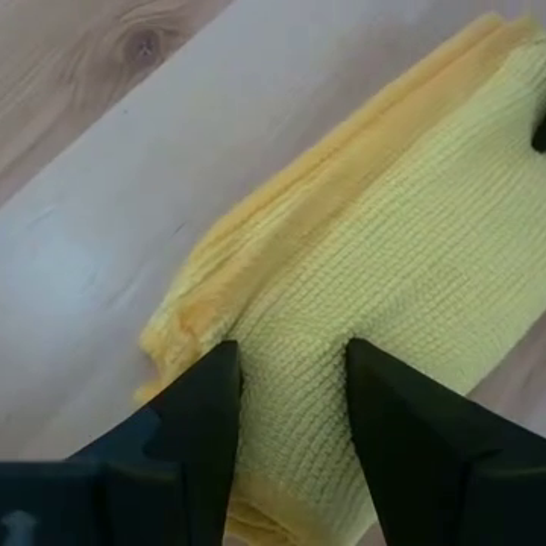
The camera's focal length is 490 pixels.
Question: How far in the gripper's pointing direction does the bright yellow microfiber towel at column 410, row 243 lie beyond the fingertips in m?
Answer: around 0.019 metres

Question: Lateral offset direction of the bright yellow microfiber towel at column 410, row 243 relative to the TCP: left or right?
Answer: right

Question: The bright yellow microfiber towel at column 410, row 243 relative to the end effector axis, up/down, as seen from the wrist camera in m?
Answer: up: 0.022 metres

